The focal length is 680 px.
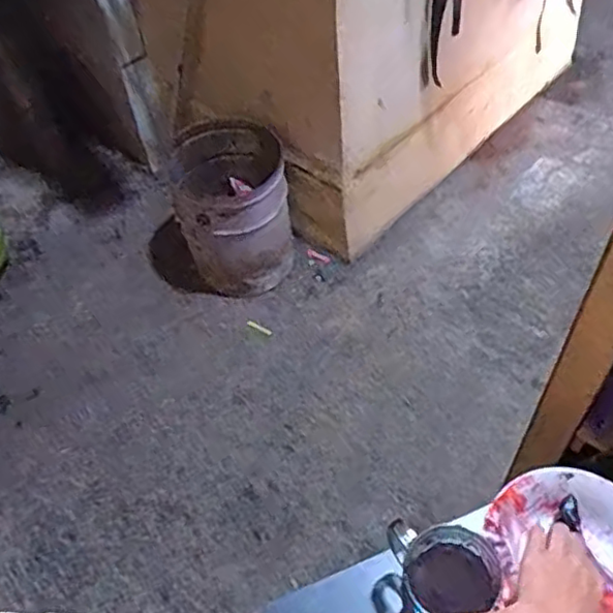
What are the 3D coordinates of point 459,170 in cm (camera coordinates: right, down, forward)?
(44.4, -39.6, 194.6)

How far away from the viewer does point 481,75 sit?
1813 mm

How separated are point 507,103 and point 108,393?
1405mm

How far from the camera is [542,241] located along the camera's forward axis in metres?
1.773

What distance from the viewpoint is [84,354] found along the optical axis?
5.232ft

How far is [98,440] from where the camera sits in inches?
58.56

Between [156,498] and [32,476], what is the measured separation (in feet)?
0.896

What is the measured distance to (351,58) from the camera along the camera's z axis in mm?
1413

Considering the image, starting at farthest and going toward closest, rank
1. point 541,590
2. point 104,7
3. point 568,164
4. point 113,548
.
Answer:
point 568,164, point 104,7, point 113,548, point 541,590

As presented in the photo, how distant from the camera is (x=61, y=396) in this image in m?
1.547

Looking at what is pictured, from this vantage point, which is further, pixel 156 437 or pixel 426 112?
pixel 426 112

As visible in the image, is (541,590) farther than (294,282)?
No

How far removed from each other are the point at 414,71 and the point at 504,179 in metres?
0.480

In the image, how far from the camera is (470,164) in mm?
1955

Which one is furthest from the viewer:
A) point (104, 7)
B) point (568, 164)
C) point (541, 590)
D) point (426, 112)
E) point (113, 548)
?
point (568, 164)

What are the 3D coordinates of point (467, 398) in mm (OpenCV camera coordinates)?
(356, 203, 1483)

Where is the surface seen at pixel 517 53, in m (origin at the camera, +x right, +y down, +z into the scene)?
(0.590, -0.708, 1.864)

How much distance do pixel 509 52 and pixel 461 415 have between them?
102.9 centimetres

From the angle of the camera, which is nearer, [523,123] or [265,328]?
[265,328]

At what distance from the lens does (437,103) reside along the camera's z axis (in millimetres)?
1724

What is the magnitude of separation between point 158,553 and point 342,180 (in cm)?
90.3

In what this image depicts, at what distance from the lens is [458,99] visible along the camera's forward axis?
1824 millimetres

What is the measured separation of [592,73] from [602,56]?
92 millimetres
